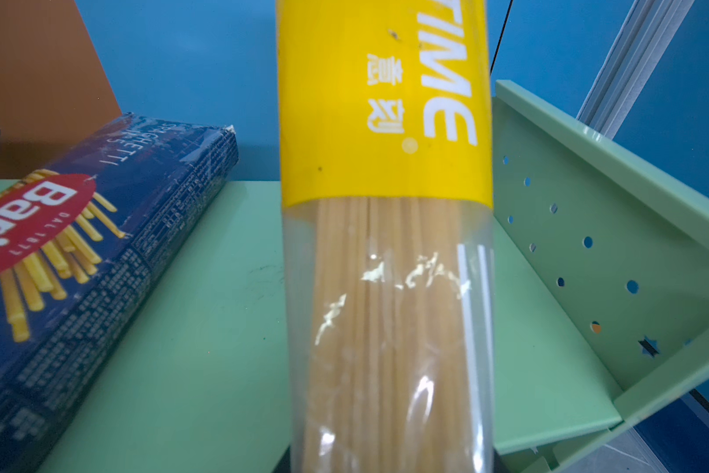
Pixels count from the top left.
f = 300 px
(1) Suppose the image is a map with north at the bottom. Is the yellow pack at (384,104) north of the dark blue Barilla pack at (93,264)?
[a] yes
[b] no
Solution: b
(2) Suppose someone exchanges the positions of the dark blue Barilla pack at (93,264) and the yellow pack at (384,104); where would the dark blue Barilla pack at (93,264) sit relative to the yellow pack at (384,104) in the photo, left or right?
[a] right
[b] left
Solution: a
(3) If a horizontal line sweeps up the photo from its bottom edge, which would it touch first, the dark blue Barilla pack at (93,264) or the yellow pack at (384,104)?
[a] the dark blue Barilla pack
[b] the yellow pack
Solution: a
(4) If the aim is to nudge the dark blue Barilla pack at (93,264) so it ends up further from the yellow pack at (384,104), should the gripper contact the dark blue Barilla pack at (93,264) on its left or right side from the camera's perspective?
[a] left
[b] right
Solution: b
